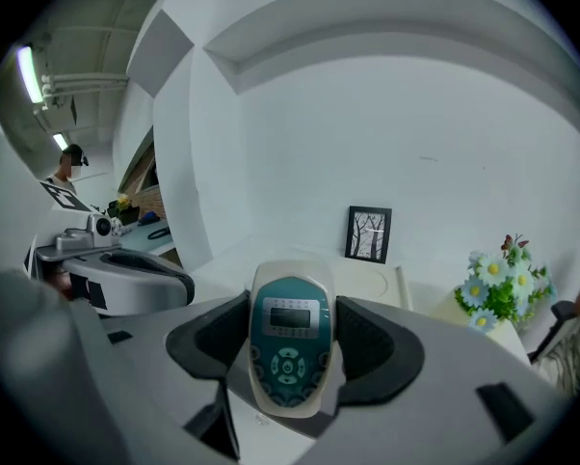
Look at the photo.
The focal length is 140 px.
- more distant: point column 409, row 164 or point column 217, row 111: point column 217, row 111
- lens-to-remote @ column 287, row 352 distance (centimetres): 8.5
